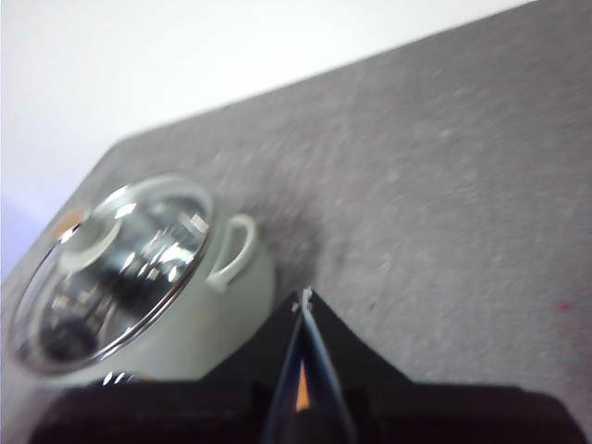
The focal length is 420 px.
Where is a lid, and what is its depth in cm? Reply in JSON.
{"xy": [117, 265], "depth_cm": 48.4}
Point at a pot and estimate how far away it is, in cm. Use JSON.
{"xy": [153, 287], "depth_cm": 49.0}
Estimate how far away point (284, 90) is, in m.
0.824
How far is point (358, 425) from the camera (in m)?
0.066
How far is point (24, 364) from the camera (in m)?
0.366
